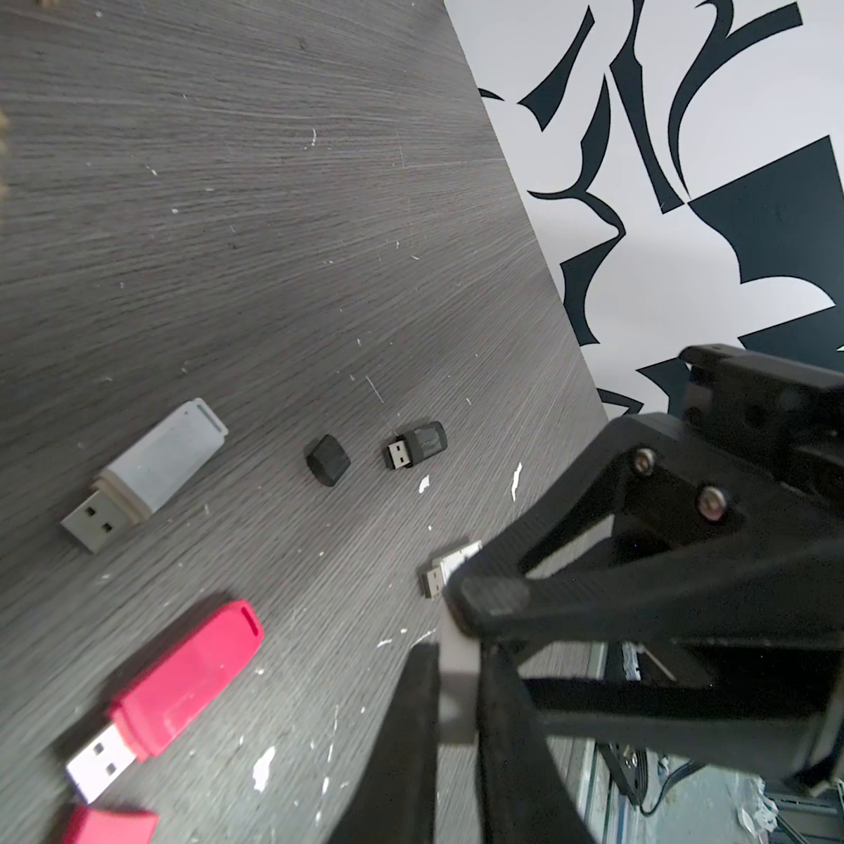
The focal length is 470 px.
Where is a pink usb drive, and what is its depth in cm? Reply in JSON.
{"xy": [172, 693], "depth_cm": 13.3}
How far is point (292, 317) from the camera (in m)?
0.219
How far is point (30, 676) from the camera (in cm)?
11.7
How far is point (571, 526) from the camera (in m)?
0.119
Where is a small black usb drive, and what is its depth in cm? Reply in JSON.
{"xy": [420, 444], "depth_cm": 26.4}
